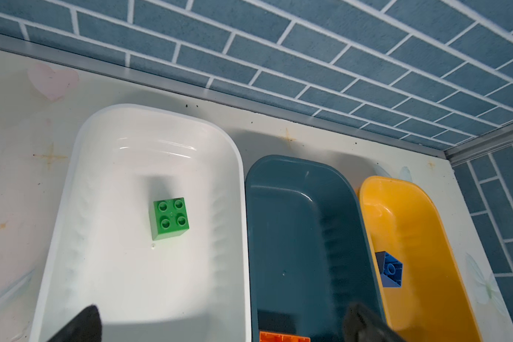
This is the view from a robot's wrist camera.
The side offset from the fingertips to the white tub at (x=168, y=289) works out to 2.1 in to the left.
The distance from the fingertips to the blue block at (x=390, y=265) is 13.3 in.
For the fingertips to be even with the green block at (x=170, y=225), the arm must advance 5.3 in.
To line the gripper up with the green block at (x=170, y=225), it needs to move 1.9 in to the left.
